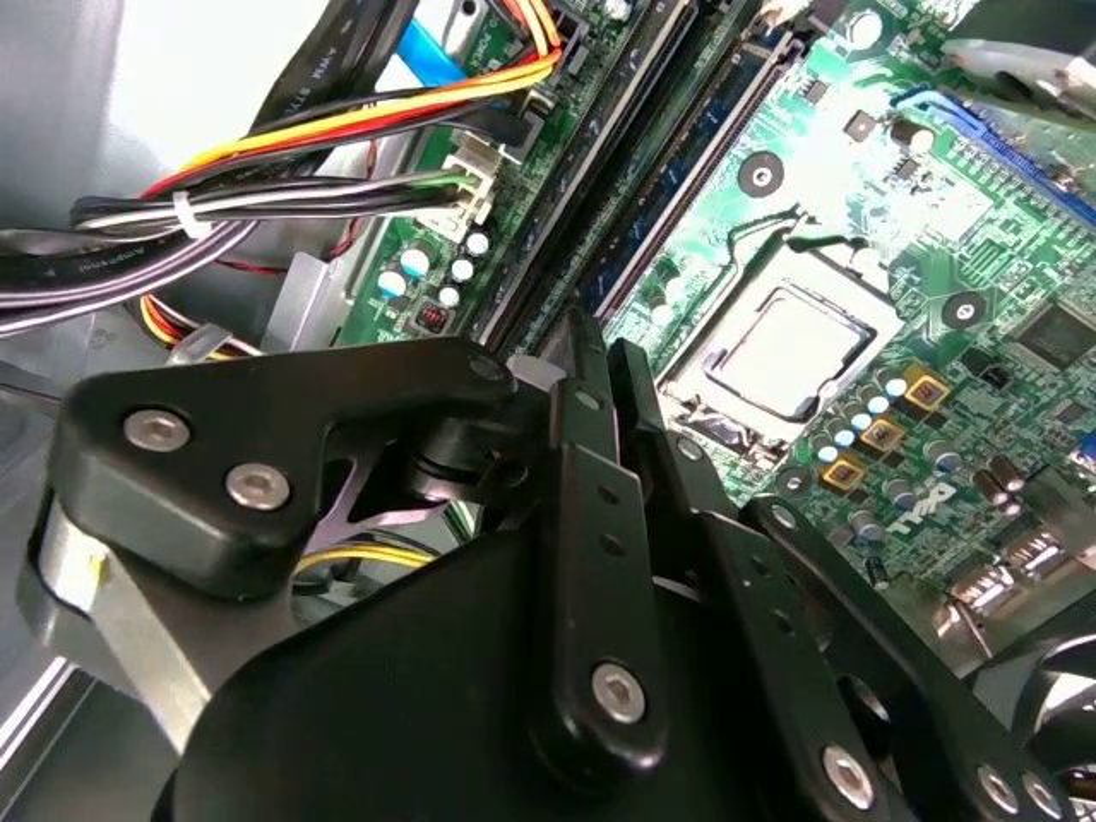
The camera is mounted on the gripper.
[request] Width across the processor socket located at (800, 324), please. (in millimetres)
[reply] 66 millimetres.
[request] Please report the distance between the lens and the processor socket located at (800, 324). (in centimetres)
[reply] 19.6 centimetres.
